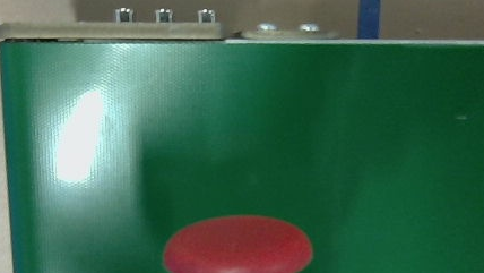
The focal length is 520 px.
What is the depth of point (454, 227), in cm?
19.1
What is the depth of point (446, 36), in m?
0.247
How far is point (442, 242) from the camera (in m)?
0.192
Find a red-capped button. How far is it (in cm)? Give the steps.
Position in the image: (245, 250)
Edges: (164, 262), (310, 243)
Span in pixels = √((310 - 164)² + (262 - 243)²) = 147 px
Actual span ≈ 4.3 cm
Depth = focal length × actual span / span in pixels = 520 × 4.3 / 147 = 15.2 cm
